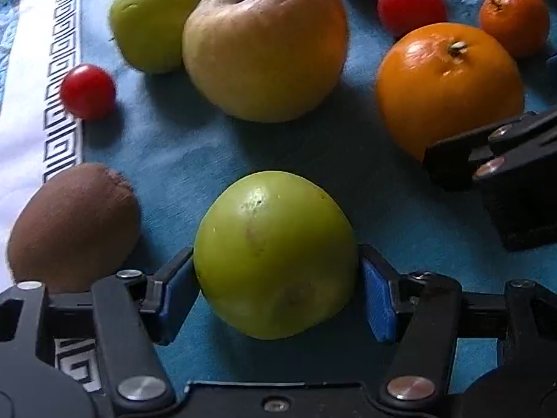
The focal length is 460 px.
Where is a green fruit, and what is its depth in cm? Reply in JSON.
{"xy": [276, 258], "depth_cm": 11.9}
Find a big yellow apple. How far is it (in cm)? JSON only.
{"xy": [265, 43], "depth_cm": 17.3}
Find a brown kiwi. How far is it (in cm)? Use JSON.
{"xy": [76, 230], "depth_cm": 16.3}
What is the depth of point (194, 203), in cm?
19.5
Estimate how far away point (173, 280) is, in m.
0.119
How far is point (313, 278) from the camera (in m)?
0.122
